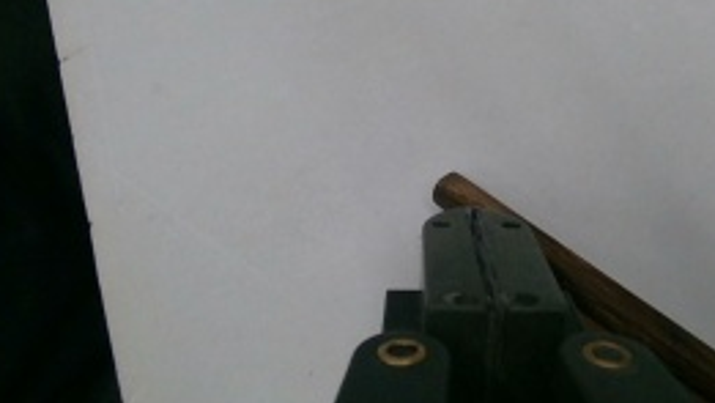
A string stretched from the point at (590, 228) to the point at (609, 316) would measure 19 millimeters.
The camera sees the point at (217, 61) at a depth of 149 millimeters.
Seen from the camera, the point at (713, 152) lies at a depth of 111 millimeters.
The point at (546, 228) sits 113 millimeters from the camera.
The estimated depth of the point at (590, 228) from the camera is 111 millimeters.
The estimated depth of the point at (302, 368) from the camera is 112 millimeters.
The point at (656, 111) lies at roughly 118 millimeters from the camera.
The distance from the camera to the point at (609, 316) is 98 millimeters.
